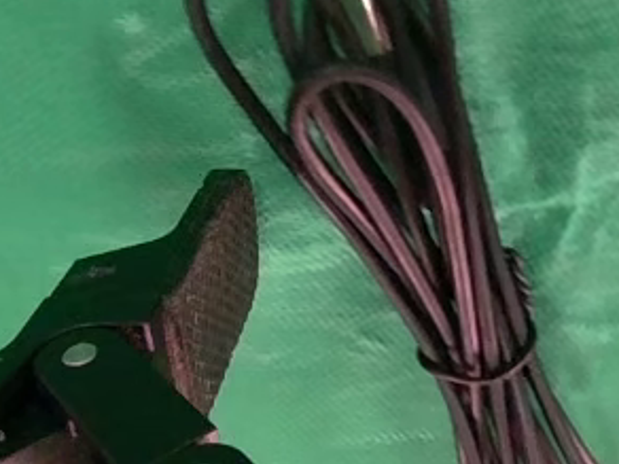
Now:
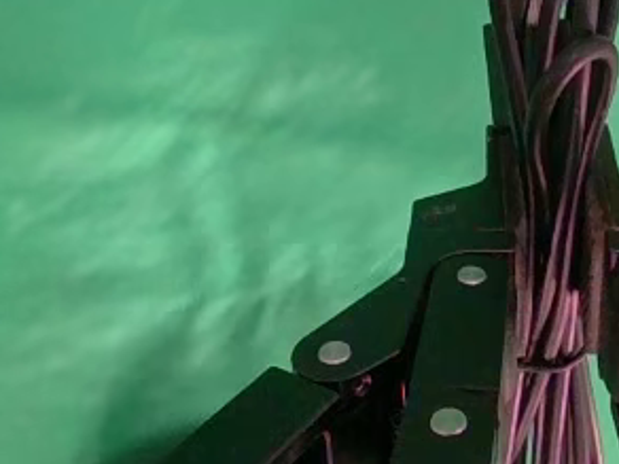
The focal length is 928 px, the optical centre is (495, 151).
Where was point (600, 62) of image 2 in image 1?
moved
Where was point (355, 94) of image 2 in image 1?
out of view
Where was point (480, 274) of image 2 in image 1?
on the gripper
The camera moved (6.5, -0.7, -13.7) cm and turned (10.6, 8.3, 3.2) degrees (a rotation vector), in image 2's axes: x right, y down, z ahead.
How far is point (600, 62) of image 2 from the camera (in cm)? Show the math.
Match in image 1: it moved, so can't triangulate
Depth ≈ 13.8 cm
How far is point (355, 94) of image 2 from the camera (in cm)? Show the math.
Match in image 1: out of view, so can't triangulate
Depth ≈ 30.1 cm
